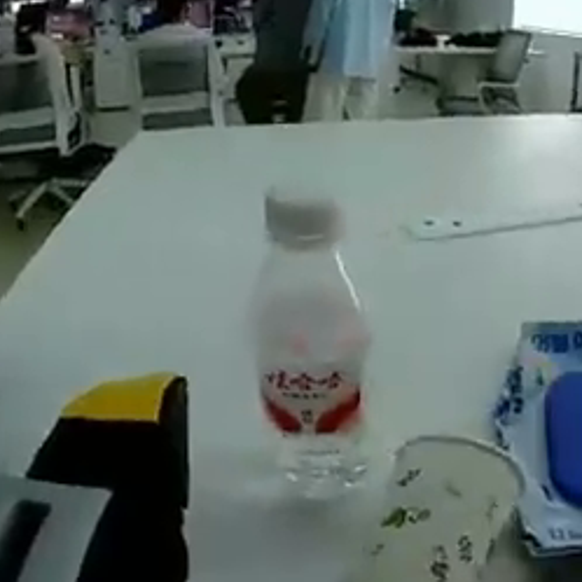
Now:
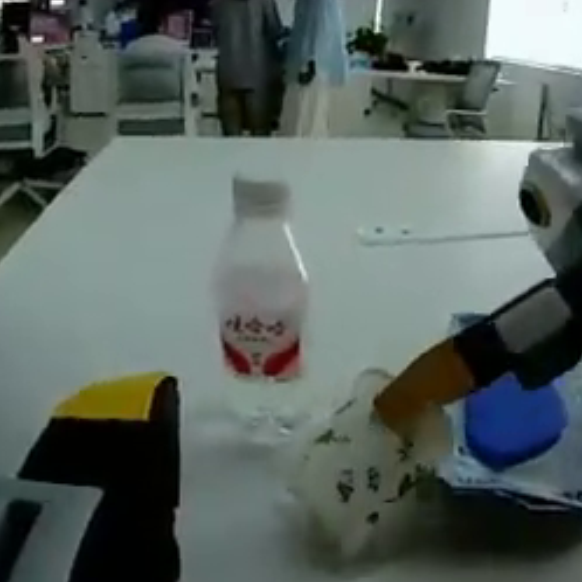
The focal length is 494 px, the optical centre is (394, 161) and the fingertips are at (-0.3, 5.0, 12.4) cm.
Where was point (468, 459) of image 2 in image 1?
[556, 503]
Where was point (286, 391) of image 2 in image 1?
[343, 442]
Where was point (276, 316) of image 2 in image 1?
[330, 368]
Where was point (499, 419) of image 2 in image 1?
out of view
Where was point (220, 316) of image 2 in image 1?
[260, 369]
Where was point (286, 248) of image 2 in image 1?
[337, 278]
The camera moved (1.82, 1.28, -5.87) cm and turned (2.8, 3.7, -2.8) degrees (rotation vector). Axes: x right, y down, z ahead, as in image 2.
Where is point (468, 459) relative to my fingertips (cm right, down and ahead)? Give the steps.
In image 1: (556, 503)
Lens distortion: too large to triangulate
Estimated depth ≈ 26.6 cm
Right of the camera ≈ 4.6 cm
Down from the camera ≈ 18.7 cm
Offset = (right, down, depth) - fingertips = (4.6, 18.7, 26.6) - (-0.3, 5.0, 12.4) = (4.9, 13.7, 14.2) cm
Between the fingers? no
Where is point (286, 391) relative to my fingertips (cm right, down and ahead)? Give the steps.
In image 1: (343, 442)
Lens distortion: too large to triangulate
Estimated depth ≈ 26.0 cm
Right of the camera ≈ -6.3 cm
Down from the camera ≈ 13.4 cm
Offset = (right, down, depth) - fingertips = (-6.3, 13.4, 26.0) - (-0.3, 5.0, 12.4) = (-6.0, 8.4, 13.6) cm
Between the fingers? no
